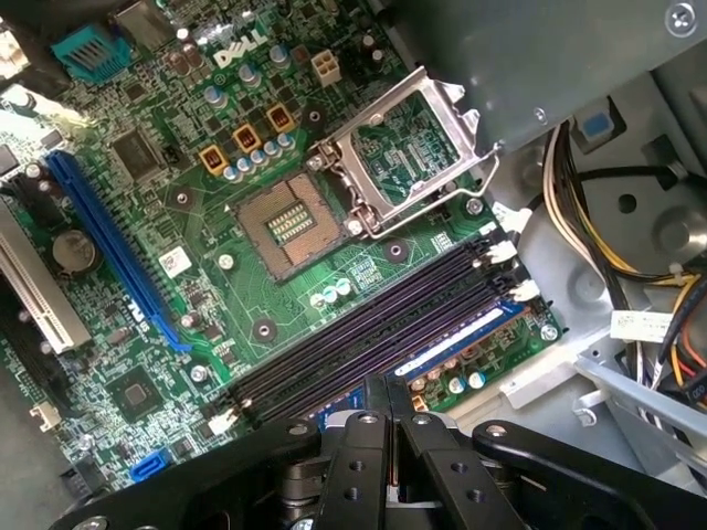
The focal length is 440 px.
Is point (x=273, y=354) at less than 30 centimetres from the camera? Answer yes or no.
yes
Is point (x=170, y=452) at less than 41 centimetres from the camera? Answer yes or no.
yes
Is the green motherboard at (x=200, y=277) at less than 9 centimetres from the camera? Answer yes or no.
no
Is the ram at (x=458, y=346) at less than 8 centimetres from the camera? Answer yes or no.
no
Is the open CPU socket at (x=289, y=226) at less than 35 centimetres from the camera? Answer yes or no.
yes
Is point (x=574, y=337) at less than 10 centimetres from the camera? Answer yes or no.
no
